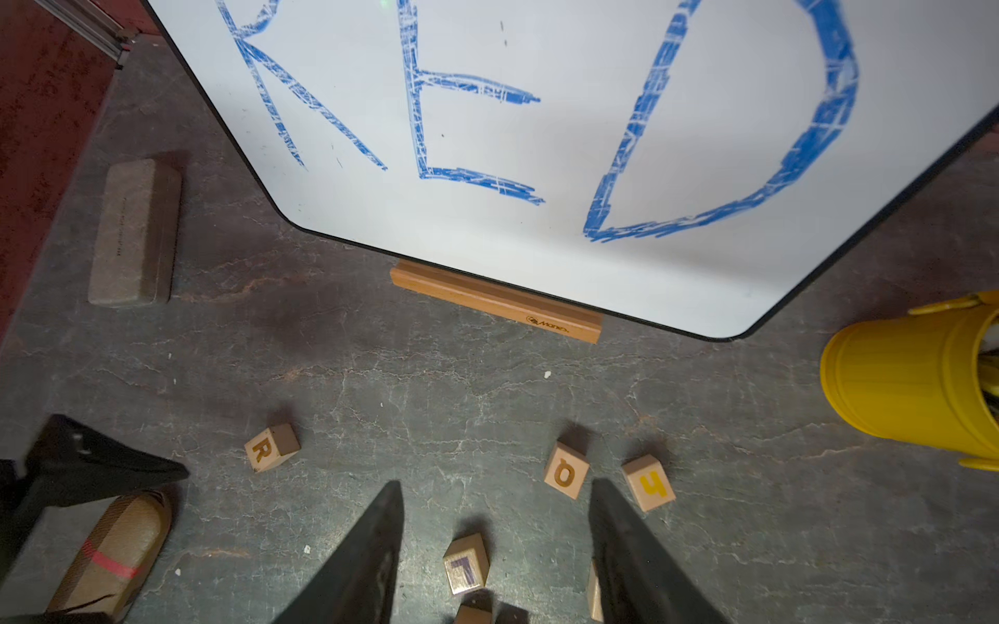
* **sideways and up-down TCP shift to the whiteboard at pixel (636,159):** Right 7.5 centimetres and up 6.9 centimetres.
* **sensor-to-yellow pail at pixel (900,367) distance:** 24.1 centimetres.
* **the yellow pail at pixel (900,367) left-right offset from the fingertips:** Right 27.9 centimetres.
* **the light-wood letter block at pixel (643,471) ahead of fingertips along the approach axis:** 14.1 centimetres.
* **the light-wood letter block at pixel (643,471) offset from gripper (L/R):** Right 12.3 centimetres.
